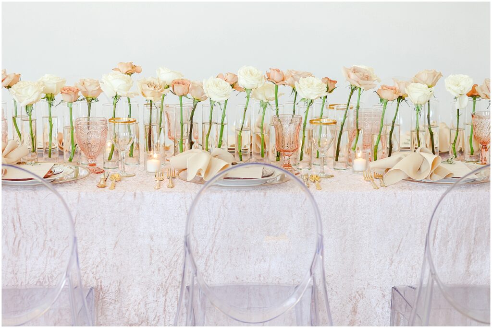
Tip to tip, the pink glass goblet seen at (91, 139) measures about 0.17 m.
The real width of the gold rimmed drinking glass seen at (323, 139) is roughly 0.06 m.
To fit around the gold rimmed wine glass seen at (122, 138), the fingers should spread 0.07 m.
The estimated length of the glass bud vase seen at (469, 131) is 0.21 m.
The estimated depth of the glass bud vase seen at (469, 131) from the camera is 2.79 m.
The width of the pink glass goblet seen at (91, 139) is 0.09 m.
